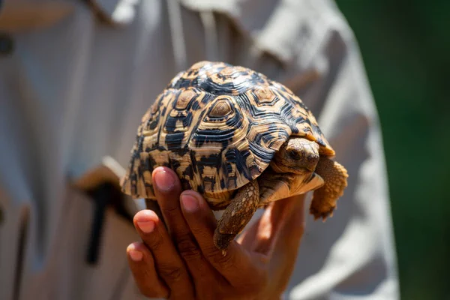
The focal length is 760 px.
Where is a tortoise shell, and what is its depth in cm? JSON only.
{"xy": [217, 129], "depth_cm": 49.3}
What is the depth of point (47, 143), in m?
0.625
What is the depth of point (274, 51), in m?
0.690
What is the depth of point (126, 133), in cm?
66.3
